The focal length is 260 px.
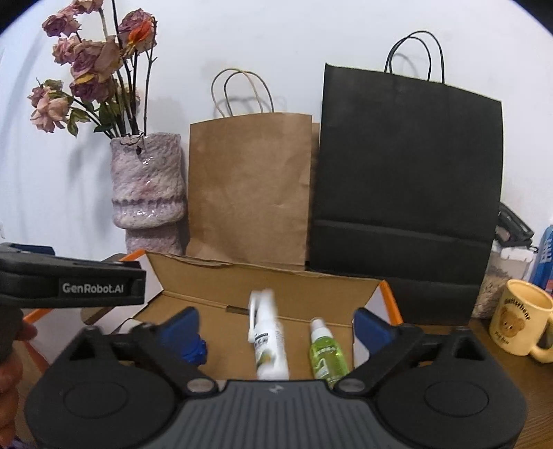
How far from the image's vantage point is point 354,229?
0.303 metres

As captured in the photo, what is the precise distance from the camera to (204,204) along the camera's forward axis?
15.73 inches

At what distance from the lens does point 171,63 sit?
1.236 feet

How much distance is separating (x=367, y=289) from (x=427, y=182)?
0.150 metres

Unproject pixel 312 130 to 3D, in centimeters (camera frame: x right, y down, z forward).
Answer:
(5.1, -17.6, 34.7)

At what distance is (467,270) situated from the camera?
0.279 m

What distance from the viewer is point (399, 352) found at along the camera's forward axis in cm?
7.0

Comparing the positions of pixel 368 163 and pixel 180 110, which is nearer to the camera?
pixel 368 163

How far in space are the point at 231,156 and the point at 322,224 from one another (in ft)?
0.571

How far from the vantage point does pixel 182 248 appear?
1.505ft

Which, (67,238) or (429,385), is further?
(67,238)

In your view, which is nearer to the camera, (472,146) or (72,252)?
(472,146)

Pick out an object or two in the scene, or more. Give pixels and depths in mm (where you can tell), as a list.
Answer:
- brown paper bag (249, 190): 362 mm
- box (262, 272): 313 mm
- black paper bag (408, 180): 272 mm
- white bottle (270, 341)
- green spray bottle (325, 355): 221 mm
- yellow bear mug (518, 321)

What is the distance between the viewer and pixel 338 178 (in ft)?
0.955

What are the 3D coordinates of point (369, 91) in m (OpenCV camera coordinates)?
(0.111, -0.191, 0.253)

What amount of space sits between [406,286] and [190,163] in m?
0.383

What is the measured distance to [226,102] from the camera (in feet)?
1.273

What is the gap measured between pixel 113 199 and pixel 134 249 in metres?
0.094
